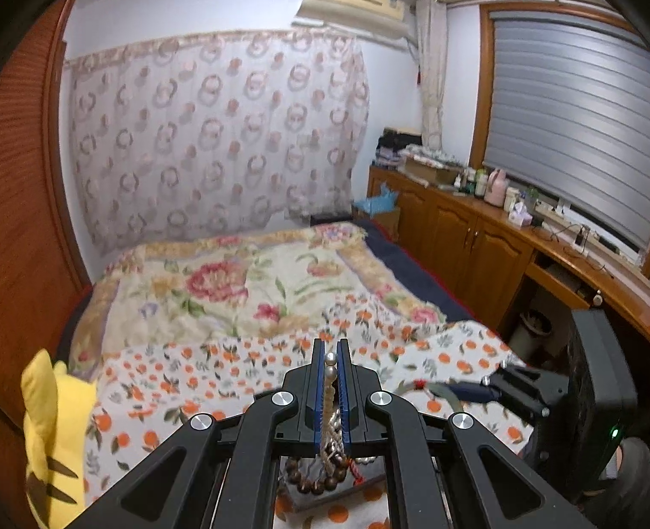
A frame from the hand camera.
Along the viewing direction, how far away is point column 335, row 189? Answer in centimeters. 212.3 cm.
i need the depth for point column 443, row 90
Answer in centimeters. 164.8 cm.
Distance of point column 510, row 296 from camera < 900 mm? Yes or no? No.
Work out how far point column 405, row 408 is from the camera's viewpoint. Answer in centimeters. 7.4 cm.
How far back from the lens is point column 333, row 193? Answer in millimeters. 2134 mm.
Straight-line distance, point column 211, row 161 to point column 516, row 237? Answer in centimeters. 196.4 cm.
